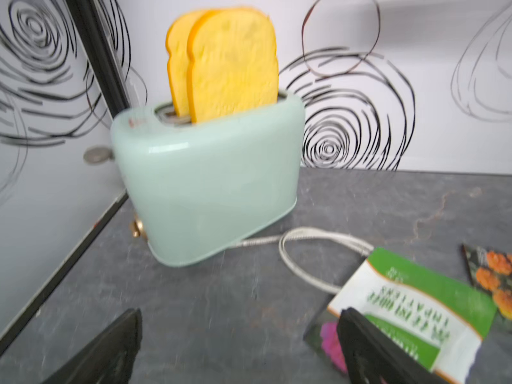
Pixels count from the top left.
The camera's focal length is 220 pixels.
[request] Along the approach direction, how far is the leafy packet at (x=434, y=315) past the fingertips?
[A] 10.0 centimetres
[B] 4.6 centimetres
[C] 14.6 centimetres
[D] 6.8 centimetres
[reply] D
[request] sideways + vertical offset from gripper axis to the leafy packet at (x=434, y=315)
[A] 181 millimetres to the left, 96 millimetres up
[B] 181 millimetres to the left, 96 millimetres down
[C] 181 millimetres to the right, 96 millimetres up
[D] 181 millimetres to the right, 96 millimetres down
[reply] D
